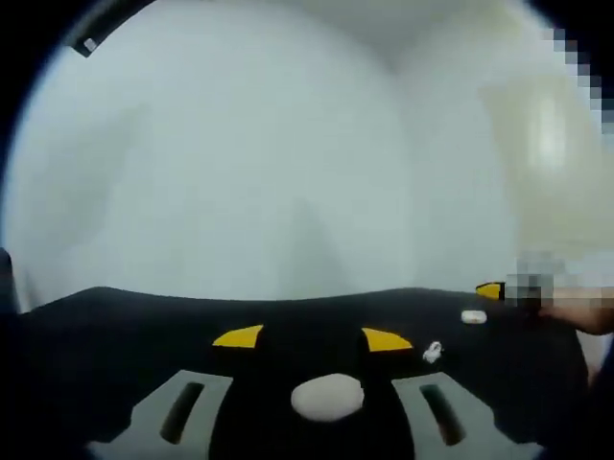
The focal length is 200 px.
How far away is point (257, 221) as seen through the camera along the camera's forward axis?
1.822 feet

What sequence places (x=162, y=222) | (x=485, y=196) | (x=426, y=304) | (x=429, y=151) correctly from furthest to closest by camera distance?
(x=429, y=151) → (x=485, y=196) → (x=426, y=304) → (x=162, y=222)

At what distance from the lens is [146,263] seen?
1.307 ft

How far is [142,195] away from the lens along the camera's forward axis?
394 mm

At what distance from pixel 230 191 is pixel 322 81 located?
597 mm

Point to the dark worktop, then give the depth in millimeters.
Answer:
(288,316), 396 millimeters

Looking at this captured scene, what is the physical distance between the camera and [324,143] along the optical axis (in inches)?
25.88

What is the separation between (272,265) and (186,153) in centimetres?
41.5

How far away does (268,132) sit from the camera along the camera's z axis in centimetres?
57.1

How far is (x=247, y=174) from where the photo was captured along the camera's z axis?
1.789 ft

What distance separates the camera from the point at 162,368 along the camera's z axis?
0.426 feet

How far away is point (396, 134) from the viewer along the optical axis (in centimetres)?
83.1

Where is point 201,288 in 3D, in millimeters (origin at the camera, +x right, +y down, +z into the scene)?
(-300, 145, 476)

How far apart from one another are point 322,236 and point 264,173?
264 mm

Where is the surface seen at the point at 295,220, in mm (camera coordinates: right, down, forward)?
(-52, -43, 605)

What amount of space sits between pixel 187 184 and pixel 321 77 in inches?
26.75

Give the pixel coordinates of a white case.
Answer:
[327,398]

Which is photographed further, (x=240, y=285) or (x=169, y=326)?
(x=240, y=285)

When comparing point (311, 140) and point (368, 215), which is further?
point (368, 215)
